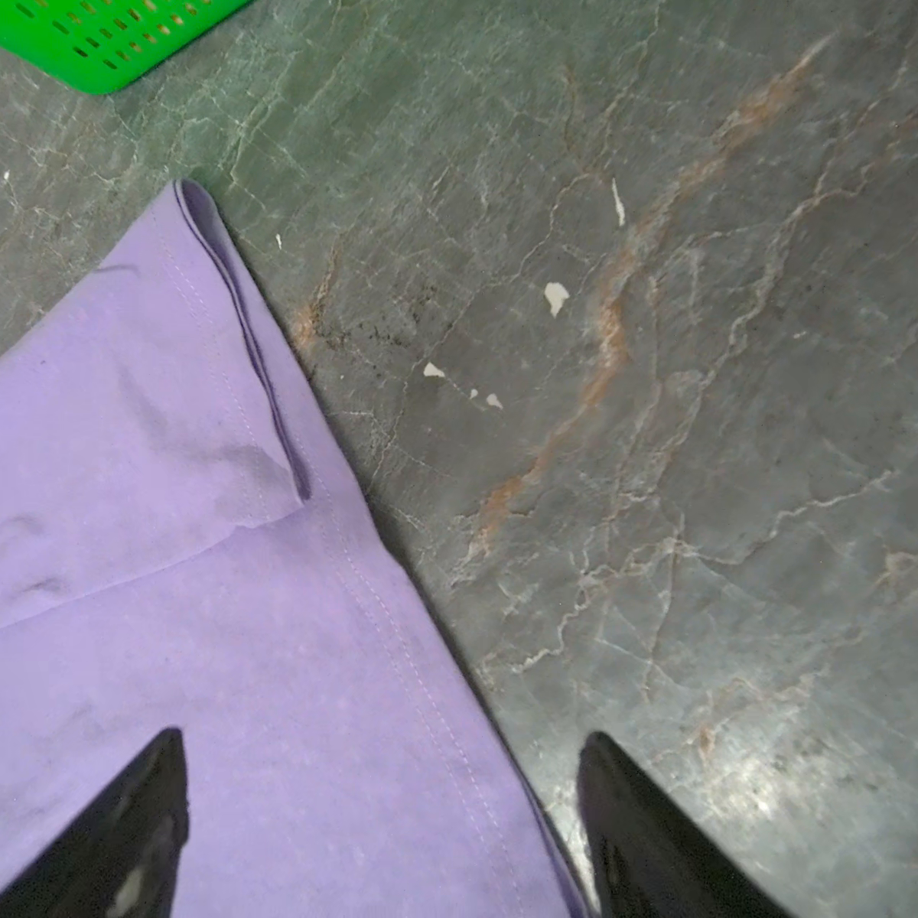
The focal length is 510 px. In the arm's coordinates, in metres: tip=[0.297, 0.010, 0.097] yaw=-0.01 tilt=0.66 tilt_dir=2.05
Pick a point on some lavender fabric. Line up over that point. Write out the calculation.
Lavender fabric: at (102, 562)
Spot straight below the gripper: (468, 642)
Offset right in the picture ≈ -0.162 m
Offset up in the picture ≈ 0.022 m
Picture right, in the arm's axes = (cos(yaw), sin(yaw)) = (cos(-0.01), sin(-0.01)) = (1.000, -0.010)
Picture up, in the arm's axes = (-sin(yaw), cos(yaw)) = (0.010, 1.000)
Move = offset right * picture right + offset up * picture up = -0.162 * (1.000, -0.010) + 0.022 * (0.010, 1.000) = (-0.162, 0.024) m
Goal = tip + move = (0.297, 0.010) + (-0.162, 0.024) = (0.135, 0.034) m
Distance to move = sqrt((-0.162)^2 + 0.024^2) = 0.164 m
Lined up to begin with (within 0.02 m)? 0.164 >= 0.02, so no
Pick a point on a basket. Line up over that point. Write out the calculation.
Basket: at (92, 43)
Spot straight below the gripper: (468, 642)
Offset right in the picture ≈ -0.143 m
Offset up in the picture ≈ 0.224 m
Picture right, in the arm's axes = (cos(yaw), sin(yaw)) = (cos(-0.01), sin(-0.01)) = (1.000, -0.010)
Picture up, in the arm's axes = (-sin(yaw), cos(yaw)) = (0.010, 1.000)
Move = offset right * picture right + offset up * picture up = -0.143 * (1.000, -0.010) + 0.224 * (0.010, 1.000) = (-0.141, 0.225) m
Goal = tip + move = (0.297, 0.010) + (-0.141, 0.225) = (0.156, 0.235) m
Distance to move = sqrt((-0.141)^2 + 0.225^2) = 0.266 m
Lined up to begin with (within 0.02 m)? 0.266 >= 0.02, so no
